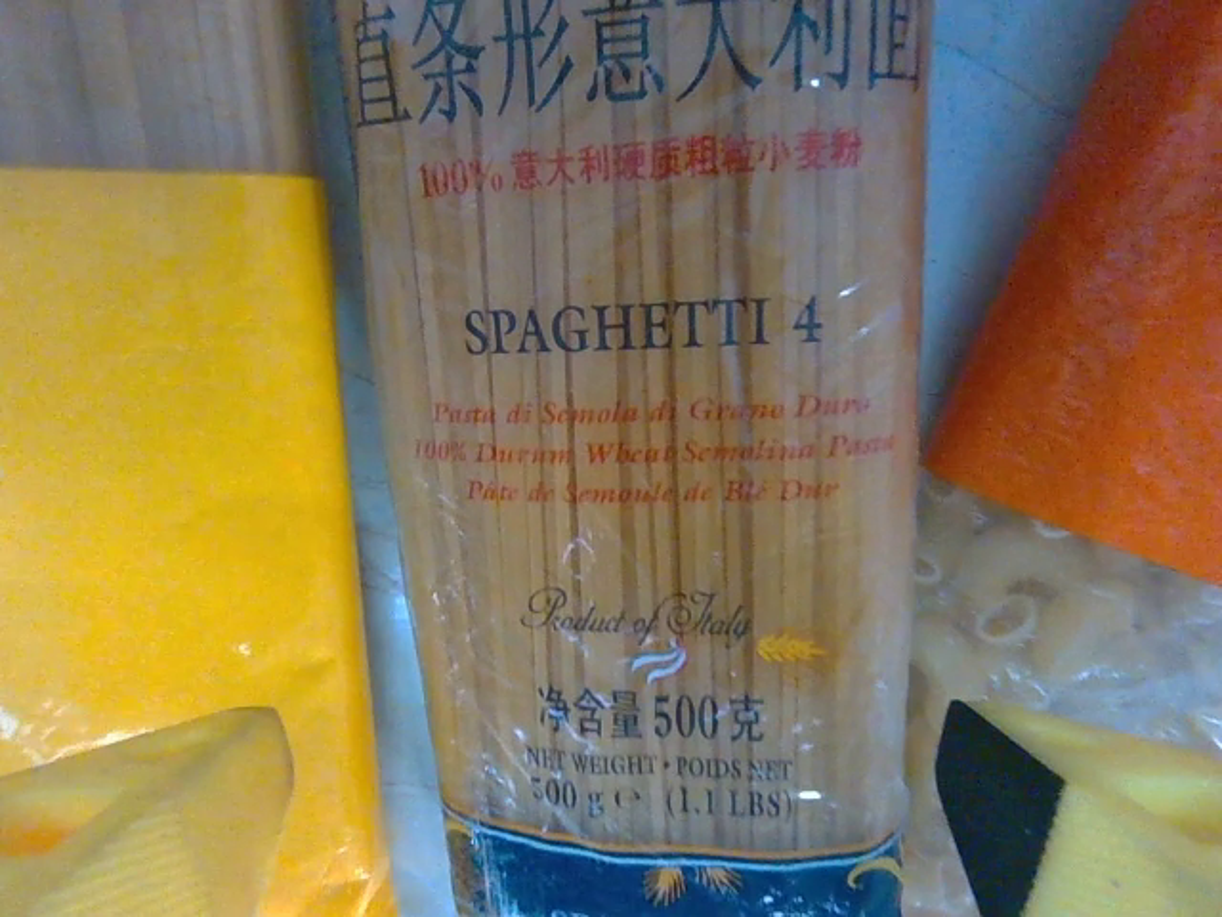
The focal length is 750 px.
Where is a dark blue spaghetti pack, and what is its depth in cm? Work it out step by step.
Pixel: (650, 440)
Endpoints: (390, 458), (915, 458)
Size in pixels = 915 − 390 = 525 px
Physical size ≈ 7.5 cm
Distance from the camera = focal length × physical size / size in pixels = 750 × 7.5 / 525 = 10.7 cm
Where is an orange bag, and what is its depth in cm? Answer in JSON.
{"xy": [1089, 344], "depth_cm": 10.3}
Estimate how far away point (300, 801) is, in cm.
12.4
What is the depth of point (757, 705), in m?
0.107
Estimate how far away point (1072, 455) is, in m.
0.106
